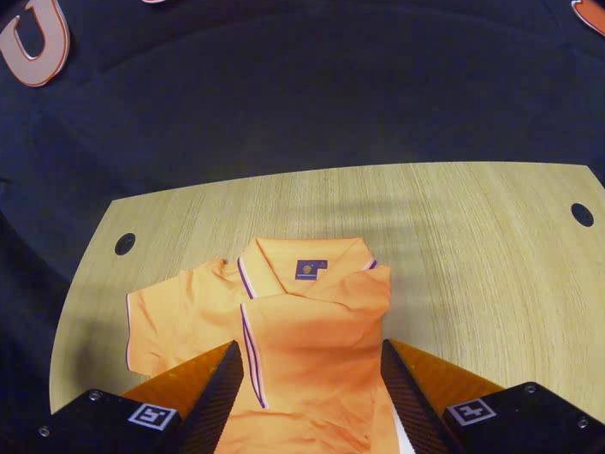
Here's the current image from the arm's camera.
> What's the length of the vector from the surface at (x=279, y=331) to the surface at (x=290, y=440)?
14 cm
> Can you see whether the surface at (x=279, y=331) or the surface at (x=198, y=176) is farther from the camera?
The surface at (x=198, y=176)
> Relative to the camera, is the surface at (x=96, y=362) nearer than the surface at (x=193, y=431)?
No
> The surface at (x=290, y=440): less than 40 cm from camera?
Yes
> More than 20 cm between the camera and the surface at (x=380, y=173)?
Yes
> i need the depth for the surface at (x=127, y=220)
48 cm
